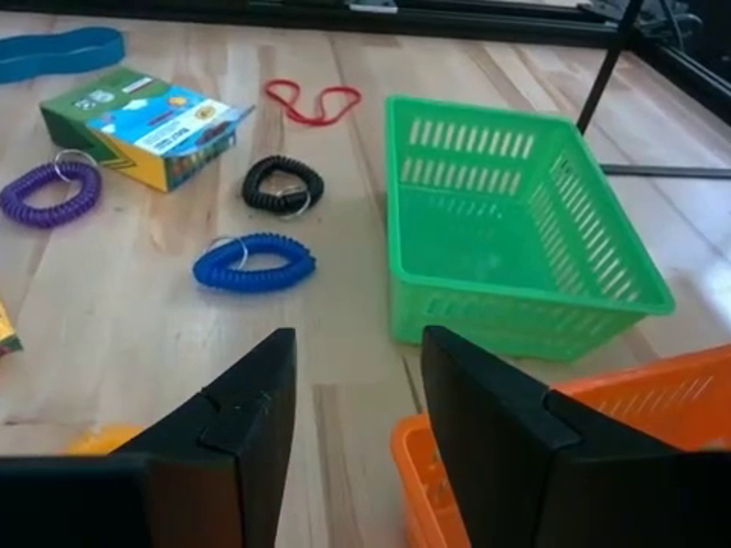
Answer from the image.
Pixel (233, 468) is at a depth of 0.057 meters.
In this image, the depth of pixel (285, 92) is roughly 0.398 meters.
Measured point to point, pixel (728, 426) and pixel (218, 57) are 0.430 meters apart.
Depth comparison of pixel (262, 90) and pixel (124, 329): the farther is pixel (262, 90).
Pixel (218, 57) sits 0.426 meters from the camera.
